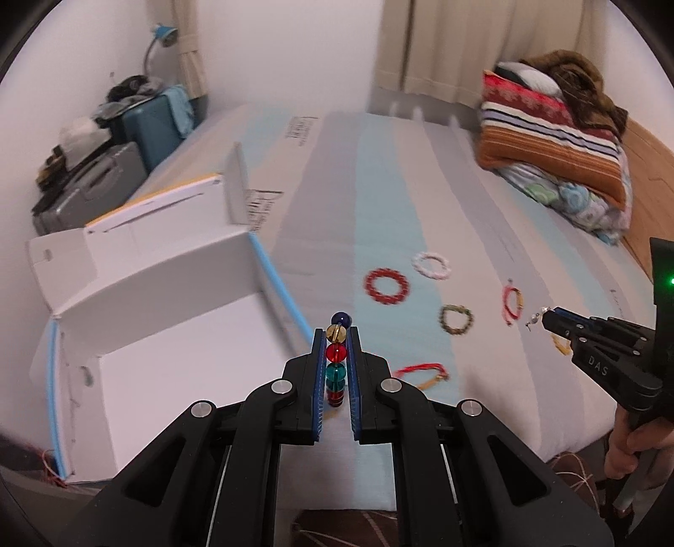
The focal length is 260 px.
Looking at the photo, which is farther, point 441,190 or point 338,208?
point 441,190

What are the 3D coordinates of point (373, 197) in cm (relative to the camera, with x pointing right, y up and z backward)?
(9.4, 19.5, -61.5)

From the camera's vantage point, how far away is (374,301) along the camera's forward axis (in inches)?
15.87

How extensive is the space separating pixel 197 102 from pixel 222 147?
529 millimetres

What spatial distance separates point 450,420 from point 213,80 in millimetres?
1463

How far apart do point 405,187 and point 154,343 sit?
2.249ft

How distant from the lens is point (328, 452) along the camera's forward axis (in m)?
0.26

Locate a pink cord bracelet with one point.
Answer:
(511, 304)

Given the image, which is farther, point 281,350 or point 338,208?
point 338,208

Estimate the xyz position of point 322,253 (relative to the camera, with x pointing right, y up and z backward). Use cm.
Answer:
(-2.3, 4.3, -47.0)

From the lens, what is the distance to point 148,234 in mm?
430

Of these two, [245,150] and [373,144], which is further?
[373,144]

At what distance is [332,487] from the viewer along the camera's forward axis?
22.9cm

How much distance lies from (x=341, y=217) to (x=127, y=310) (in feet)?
1.46

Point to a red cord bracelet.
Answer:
(421, 374)

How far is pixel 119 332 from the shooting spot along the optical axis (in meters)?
0.28

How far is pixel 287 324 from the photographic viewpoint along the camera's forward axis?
345 mm

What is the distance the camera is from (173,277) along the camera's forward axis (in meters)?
0.30

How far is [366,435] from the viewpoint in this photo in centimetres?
6.4

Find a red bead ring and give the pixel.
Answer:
(387, 285)

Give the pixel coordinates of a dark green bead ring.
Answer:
(455,319)
